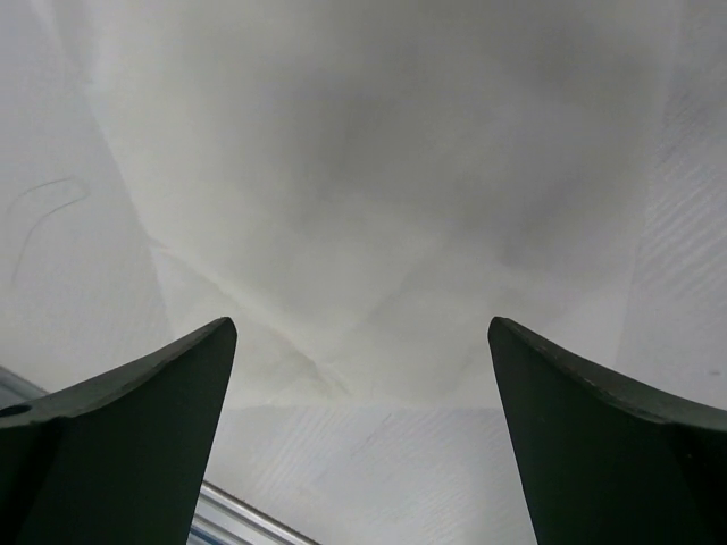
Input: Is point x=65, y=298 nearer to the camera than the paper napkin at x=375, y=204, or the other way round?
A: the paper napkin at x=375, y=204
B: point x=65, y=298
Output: A
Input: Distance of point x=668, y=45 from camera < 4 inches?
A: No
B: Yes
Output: A
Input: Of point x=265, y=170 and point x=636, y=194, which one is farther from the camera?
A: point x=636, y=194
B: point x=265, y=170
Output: B
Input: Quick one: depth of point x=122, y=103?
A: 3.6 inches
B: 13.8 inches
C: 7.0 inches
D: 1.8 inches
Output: C
